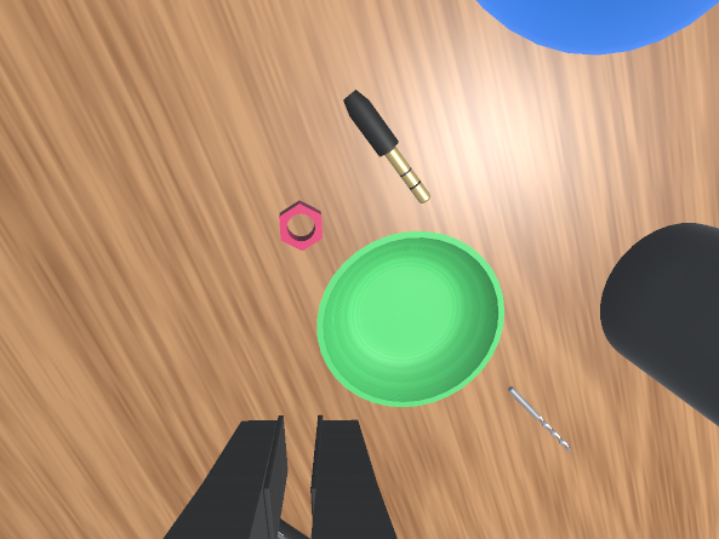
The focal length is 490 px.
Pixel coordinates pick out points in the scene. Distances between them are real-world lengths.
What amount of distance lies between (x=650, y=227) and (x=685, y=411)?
0.125m

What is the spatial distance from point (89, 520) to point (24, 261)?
0.151m

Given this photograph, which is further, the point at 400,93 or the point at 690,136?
the point at 690,136

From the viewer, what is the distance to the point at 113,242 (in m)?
0.224

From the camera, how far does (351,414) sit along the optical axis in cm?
26.8

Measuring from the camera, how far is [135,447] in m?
0.258

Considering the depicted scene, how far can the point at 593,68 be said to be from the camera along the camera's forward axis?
0.747 ft

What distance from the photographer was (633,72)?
230 millimetres

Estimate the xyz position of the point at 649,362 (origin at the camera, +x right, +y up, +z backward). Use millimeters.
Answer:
(141, -45, -235)

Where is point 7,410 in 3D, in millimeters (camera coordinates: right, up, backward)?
(-177, -71, -243)

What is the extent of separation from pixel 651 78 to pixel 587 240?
8.1 cm

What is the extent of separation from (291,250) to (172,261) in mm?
56

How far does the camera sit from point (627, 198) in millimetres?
249

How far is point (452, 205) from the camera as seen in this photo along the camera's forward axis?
0.239 metres

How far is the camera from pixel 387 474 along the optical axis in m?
0.283

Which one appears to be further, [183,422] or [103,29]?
[183,422]
